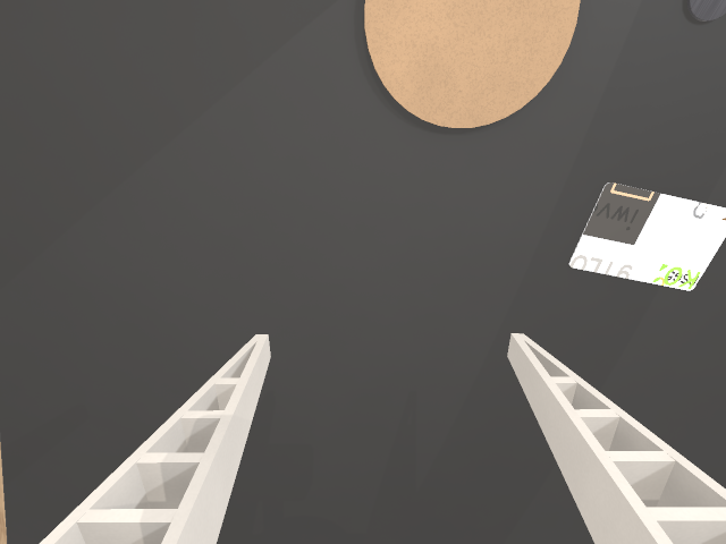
nearer item, pixel [191, 66] vs the card at pixel [650, 237] ... Pixel [191, 66]
spatial distance the coaster at pixel [467, 54] to the card at pixel [650, 237] ... 6.1 inches
the coaster at pixel [467, 54] depth ... 8.0 inches
